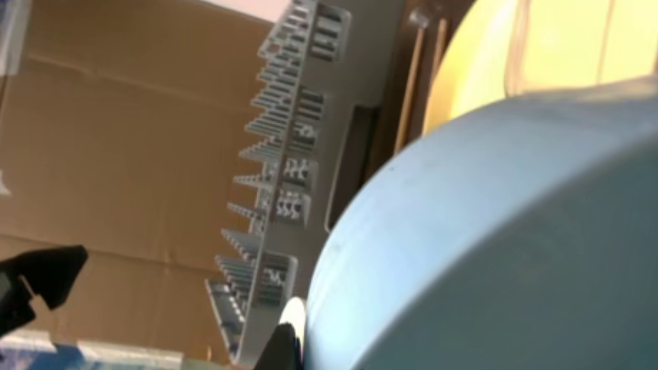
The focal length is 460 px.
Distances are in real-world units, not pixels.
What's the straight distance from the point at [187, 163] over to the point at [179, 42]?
26.9 centimetres

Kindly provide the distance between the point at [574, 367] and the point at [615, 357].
1.0 centimetres

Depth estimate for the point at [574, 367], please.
12.8 centimetres

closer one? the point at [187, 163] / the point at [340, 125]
the point at [340, 125]

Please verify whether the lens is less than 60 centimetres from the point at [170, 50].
no

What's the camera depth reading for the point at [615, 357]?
12.5 centimetres

